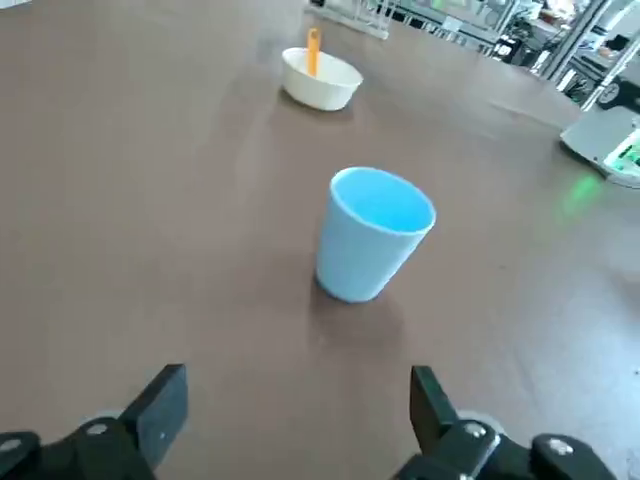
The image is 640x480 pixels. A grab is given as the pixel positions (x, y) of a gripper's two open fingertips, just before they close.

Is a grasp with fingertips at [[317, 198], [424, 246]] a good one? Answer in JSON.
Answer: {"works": true}

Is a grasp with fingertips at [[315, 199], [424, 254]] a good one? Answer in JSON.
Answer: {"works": true}

